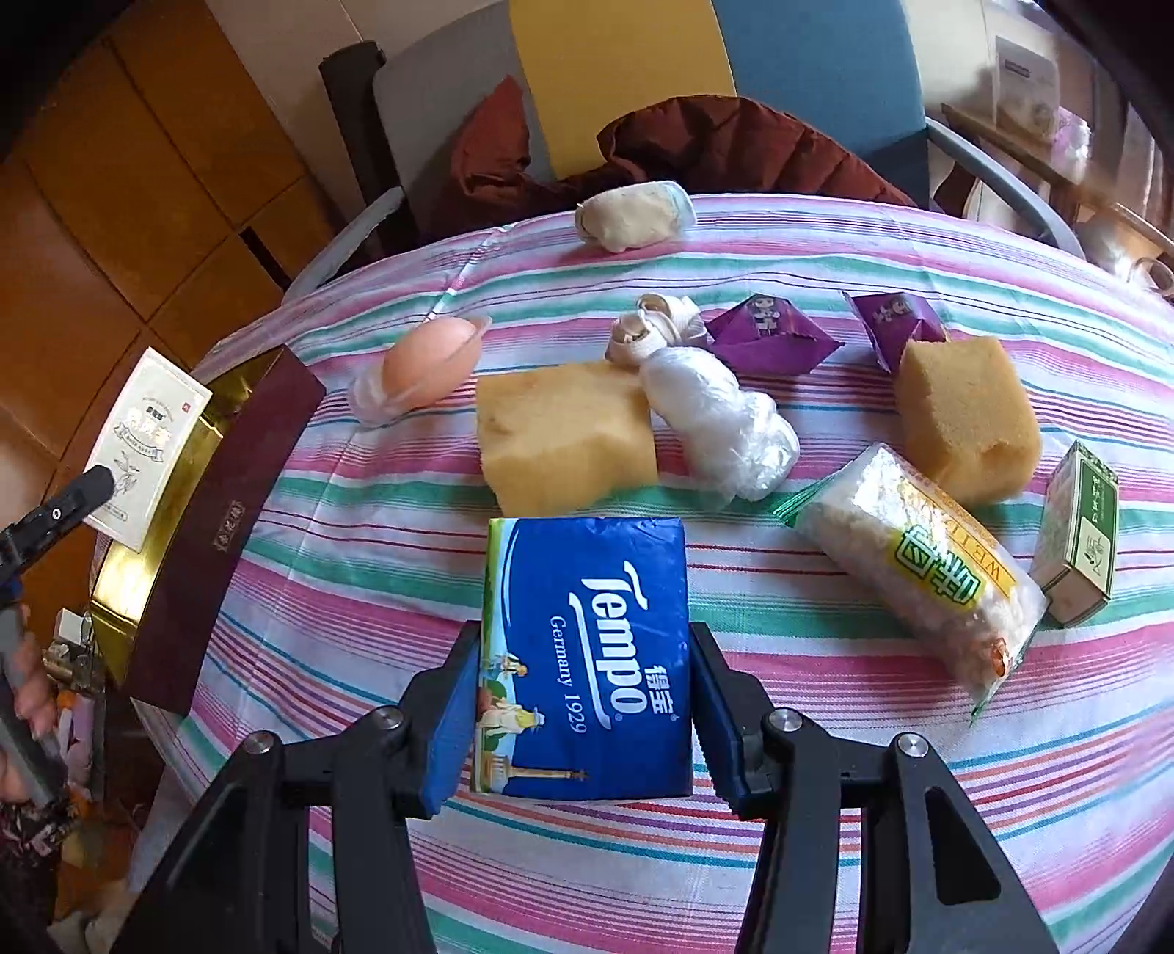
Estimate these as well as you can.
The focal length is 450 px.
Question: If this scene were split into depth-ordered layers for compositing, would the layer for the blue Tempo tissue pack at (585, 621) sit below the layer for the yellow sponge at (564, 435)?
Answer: no

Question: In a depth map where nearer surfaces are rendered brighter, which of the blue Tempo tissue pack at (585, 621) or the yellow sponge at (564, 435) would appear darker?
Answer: the yellow sponge

